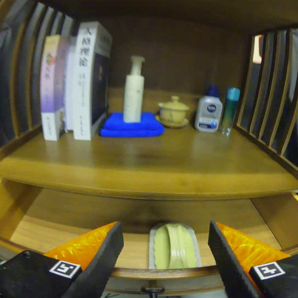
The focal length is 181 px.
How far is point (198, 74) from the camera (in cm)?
46.9
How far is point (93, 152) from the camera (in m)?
0.282
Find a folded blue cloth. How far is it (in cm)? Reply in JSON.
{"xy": [132, 126], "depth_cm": 36.5}
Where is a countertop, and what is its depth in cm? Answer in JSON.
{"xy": [155, 165], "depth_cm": 27.0}
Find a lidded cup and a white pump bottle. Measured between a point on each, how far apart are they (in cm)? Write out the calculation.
Lidded cup: at (173, 111), depth ≈ 42.1 cm
White pump bottle: at (133, 91), depth ≈ 38.5 cm
Offset across the image ≈ 10.4 cm
Depth offset = 42.1 − 38.5 = 3.6 cm
Total distance = √(offset across the image² + depth offset²) = √(10.4² + 3.6²) = 11.0 cm
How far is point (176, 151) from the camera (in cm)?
32.8
